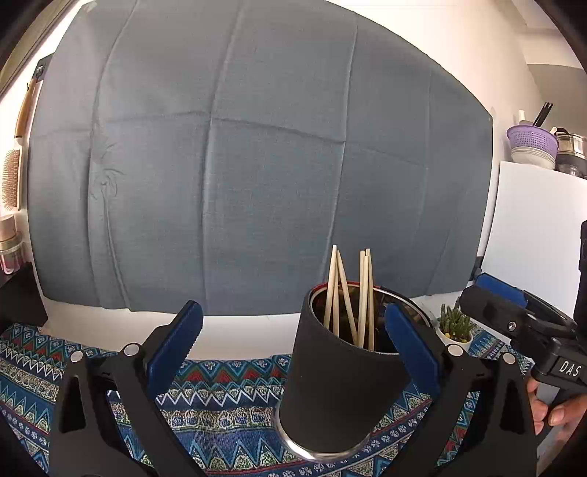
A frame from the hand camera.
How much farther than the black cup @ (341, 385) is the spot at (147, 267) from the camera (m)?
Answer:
0.17 metres
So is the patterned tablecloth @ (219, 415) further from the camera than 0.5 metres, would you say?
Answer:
no
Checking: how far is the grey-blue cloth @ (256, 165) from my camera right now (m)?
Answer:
0.30 metres
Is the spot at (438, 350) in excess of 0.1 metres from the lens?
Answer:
no
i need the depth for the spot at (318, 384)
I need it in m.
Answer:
0.13 metres
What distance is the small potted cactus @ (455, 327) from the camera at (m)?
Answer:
0.26 metres
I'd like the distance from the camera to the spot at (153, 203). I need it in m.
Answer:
0.27 metres
